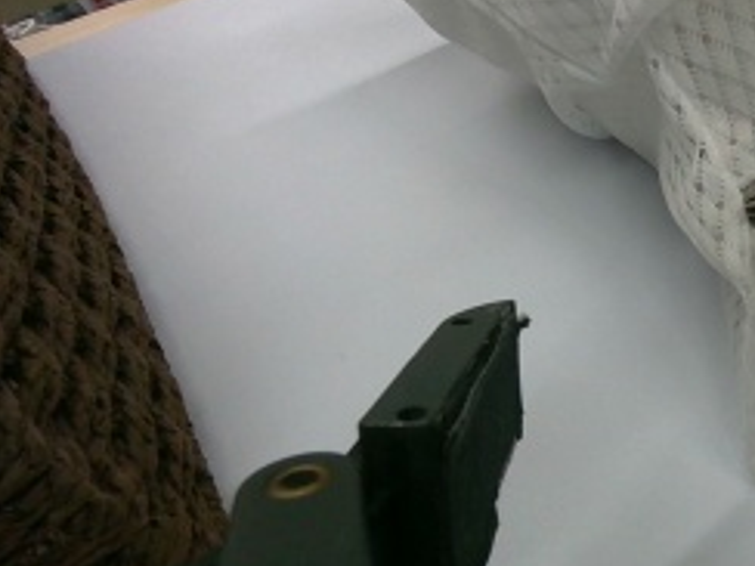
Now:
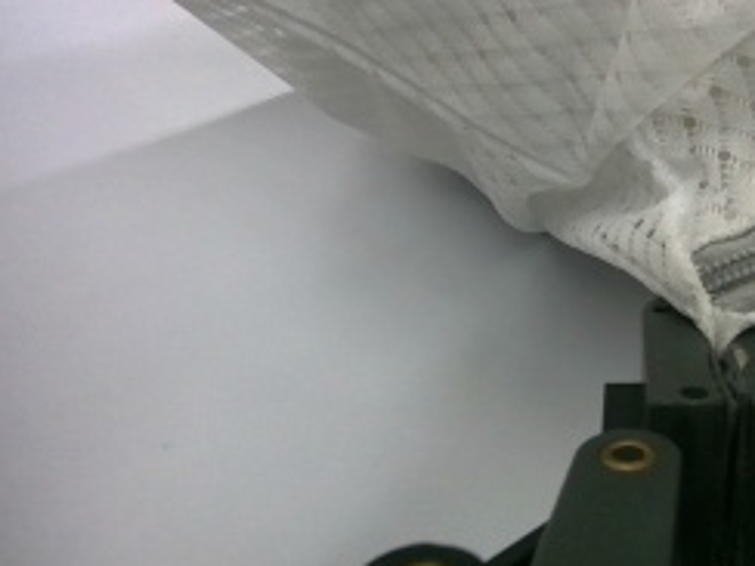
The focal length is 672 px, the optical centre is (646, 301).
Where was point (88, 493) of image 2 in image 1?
[297, 397]
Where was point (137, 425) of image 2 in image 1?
[325, 346]
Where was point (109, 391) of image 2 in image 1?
[301, 323]
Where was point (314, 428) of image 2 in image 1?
hidden
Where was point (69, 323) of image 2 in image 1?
[264, 277]
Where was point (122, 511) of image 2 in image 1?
[323, 409]
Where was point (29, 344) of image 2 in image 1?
[238, 295]
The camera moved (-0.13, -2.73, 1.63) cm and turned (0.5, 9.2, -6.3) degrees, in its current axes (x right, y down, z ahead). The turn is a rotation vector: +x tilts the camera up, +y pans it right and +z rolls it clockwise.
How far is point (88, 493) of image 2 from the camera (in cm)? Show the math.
Same point in image 1: (297, 397)
Lens distortion: small
Without the rotation = (297, 397) rotated by (-0.5, -9.2, 6.3) degrees = (136, 364)
Shift in y = 364 - 493 = -129 px
Pixels from centre = 364 - 301 = 63 px
Depth = (focal length · move down - pixels from centre · move ahead) / shift = (672 · (-2.73) - 63 · 1.63) / (-129) = (-1834.56 - 102.69) / (-129) = -1937.25 / (-129) = 15.0 cm
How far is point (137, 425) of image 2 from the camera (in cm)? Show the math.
Same point in image 1: (325, 346)
Lens distortion: small
Without the rotation = (325, 346) rotated by (-0.5, -9.2, 6.3) degrees = (176, 311)
Shift in y = 311 - 425 = -114 px
Pixels from centre = 311 - 301 = 10 px
Depth = (focal length · move down - pixels from centre · move ahead) / shift = (672 · (-2.73) - 10 · 1.63) / (-114) = (-1834.56 - 16.3) / (-114) = -1850.86 / (-114) = 16.2 cm
